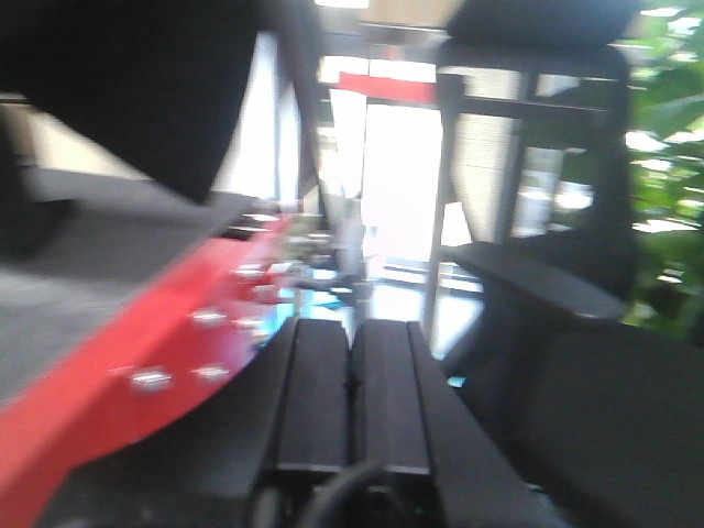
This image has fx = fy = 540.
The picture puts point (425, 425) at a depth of 7.9 cm.
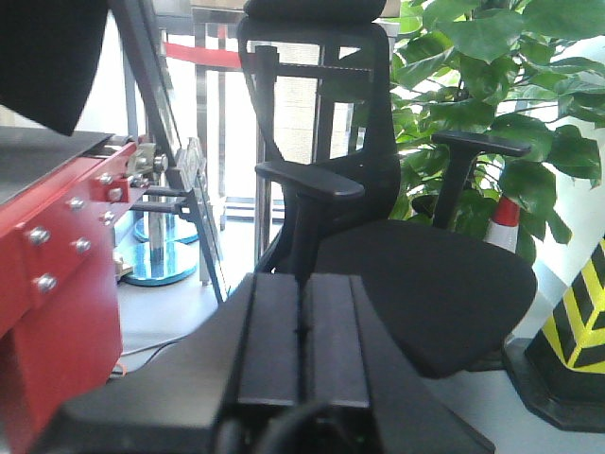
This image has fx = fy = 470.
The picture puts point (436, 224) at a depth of 125.3 cm.
